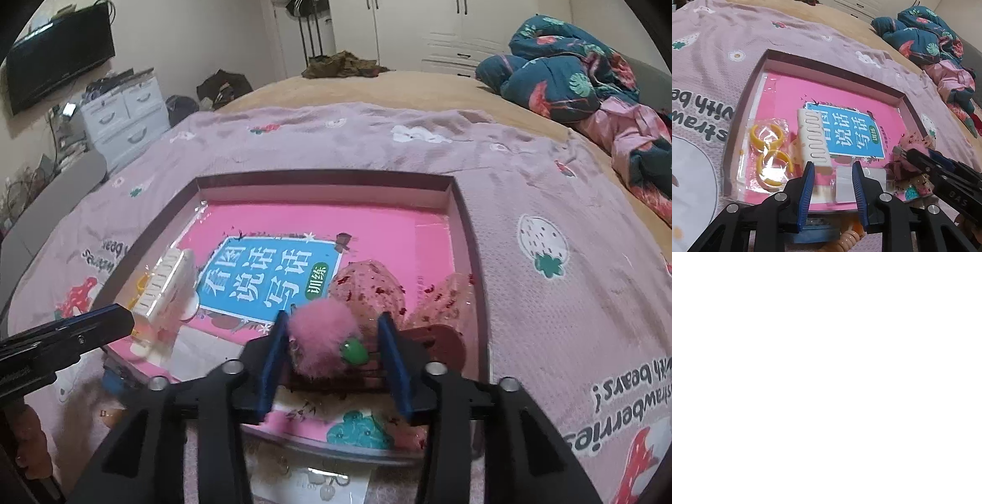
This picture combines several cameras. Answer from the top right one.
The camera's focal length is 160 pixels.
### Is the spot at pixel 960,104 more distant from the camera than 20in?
Yes

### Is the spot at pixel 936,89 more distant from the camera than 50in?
No

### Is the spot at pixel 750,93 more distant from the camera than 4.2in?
Yes

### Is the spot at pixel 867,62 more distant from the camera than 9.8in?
Yes

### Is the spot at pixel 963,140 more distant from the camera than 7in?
Yes

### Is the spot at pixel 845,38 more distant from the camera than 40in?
No

